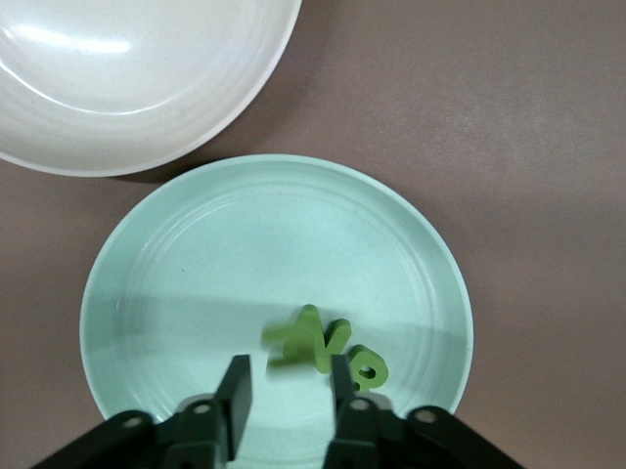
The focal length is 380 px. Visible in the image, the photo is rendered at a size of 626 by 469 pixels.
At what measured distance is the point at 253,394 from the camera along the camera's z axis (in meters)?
0.224

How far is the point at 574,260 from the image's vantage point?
0.214 m

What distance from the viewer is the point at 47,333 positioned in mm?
220

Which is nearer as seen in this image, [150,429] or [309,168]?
[150,429]

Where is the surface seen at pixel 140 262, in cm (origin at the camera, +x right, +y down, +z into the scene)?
(-9.1, 1.4, 19.7)

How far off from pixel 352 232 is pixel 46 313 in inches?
7.19

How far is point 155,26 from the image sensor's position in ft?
0.601

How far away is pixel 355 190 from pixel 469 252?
0.080 meters

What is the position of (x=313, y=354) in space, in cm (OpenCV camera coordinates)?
(-0.1, 6.5, 20.9)

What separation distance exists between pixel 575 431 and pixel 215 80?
298 mm

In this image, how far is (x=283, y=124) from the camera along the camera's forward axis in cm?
19.6

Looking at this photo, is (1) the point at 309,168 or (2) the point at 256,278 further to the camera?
(2) the point at 256,278

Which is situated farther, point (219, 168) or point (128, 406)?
point (128, 406)

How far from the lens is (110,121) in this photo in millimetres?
189

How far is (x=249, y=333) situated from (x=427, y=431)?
0.435 ft

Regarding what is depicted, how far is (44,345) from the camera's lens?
0.728 ft

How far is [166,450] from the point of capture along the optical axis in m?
0.091

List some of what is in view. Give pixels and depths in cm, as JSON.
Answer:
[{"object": "beige-pink plate", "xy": [128, 79], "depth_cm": 18.8}, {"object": "mint green plate", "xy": [197, 265], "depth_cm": 20.6}]
